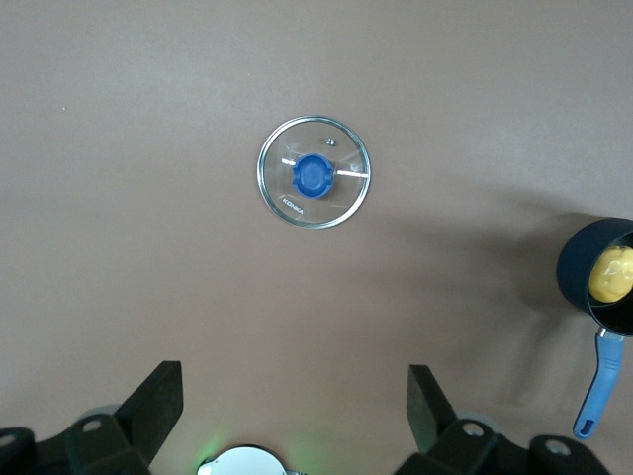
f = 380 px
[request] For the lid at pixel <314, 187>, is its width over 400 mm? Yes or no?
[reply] no
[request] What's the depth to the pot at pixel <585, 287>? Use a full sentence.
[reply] From the look of it, the pot at pixel <585, 287> is 542 mm from the camera.
